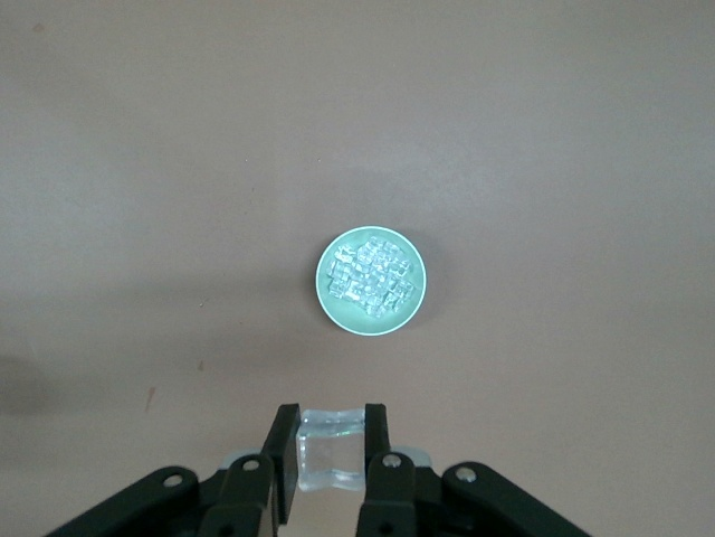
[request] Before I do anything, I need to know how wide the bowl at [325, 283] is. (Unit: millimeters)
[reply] About 135 mm
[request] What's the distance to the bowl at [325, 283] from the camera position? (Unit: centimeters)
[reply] About 53.8 cm
